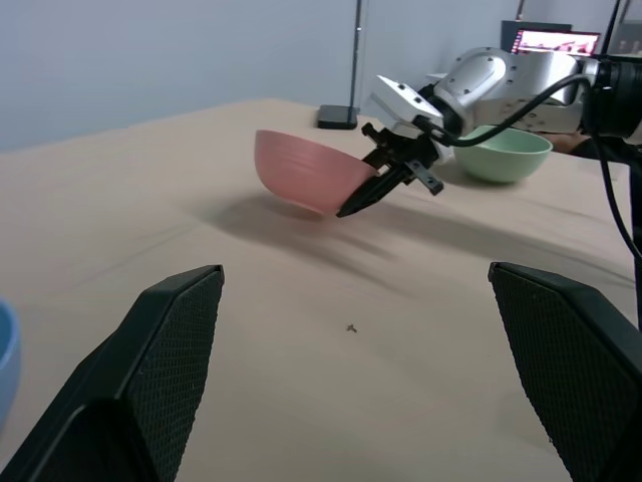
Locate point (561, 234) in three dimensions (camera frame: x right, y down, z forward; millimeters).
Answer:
(250, -9, 407)

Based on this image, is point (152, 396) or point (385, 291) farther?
point (385, 291)

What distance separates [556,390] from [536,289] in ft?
0.06

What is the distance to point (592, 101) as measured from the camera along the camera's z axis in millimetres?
310

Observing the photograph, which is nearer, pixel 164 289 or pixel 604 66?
pixel 164 289

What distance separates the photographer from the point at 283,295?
0.31m

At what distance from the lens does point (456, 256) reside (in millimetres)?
365

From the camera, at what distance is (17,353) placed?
21.1 cm

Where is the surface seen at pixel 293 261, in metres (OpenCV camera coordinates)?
(-0.025, 0.017, 0.353)

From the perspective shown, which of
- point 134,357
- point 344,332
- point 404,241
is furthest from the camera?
point 404,241

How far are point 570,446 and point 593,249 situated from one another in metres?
0.39

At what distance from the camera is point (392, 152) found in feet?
1.21

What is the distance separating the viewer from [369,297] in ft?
1.02

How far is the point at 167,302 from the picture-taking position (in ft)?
0.24

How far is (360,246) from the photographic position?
375 mm

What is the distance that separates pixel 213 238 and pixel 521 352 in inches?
13.25

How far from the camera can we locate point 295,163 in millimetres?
358

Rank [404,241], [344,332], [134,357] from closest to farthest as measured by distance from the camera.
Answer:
[134,357]
[344,332]
[404,241]

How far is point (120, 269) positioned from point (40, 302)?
0.06 m

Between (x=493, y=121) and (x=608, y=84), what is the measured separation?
0.09 metres

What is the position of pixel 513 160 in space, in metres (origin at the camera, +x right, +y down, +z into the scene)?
(0.243, -0.105, 0.496)

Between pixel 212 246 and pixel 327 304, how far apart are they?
5.39 inches

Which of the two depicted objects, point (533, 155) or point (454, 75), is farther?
point (533, 155)
